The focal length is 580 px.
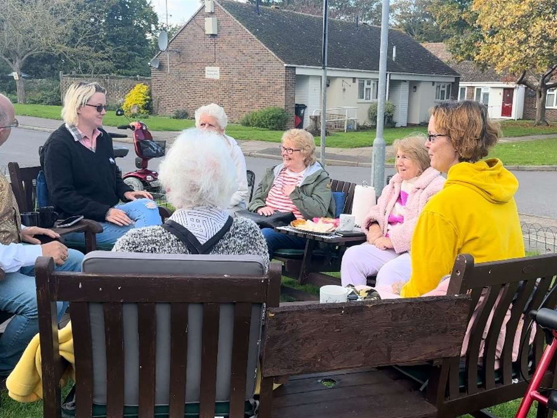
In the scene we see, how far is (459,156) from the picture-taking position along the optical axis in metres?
2.93

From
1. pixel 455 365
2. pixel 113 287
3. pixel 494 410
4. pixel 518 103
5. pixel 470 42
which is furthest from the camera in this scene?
pixel 518 103

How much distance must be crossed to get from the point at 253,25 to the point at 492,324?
27057 mm

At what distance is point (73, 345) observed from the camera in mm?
2082

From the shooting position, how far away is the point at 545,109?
3802cm

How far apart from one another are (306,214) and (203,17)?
25350 millimetres

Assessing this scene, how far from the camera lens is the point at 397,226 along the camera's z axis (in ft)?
13.8

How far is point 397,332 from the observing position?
2128 millimetres

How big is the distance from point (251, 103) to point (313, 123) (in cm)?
341

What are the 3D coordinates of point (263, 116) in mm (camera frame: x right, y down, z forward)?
(-654, -3948, 24627)

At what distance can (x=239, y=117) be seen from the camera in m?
27.6

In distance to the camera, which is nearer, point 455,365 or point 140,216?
point 455,365

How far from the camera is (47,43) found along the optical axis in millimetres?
34256

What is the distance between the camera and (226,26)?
2743cm

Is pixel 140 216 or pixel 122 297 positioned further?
pixel 140 216

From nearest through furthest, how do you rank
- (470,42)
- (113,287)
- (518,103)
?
(113,287), (470,42), (518,103)

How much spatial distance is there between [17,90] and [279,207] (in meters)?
34.6

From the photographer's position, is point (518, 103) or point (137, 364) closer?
point (137, 364)

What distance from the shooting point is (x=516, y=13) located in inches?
751

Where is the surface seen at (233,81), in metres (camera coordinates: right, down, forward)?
(-2.14, -6.10, 27.62)

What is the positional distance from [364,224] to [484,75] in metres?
42.8

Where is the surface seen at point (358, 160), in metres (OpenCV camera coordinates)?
(2.22, -1.33, 15.88)

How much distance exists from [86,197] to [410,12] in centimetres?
6167
